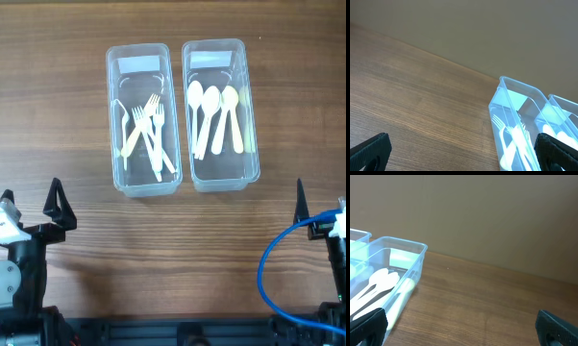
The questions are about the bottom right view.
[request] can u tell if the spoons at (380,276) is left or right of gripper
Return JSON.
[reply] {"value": "left"}
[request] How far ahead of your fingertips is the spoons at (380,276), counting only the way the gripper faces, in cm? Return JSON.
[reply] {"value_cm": 26.7}
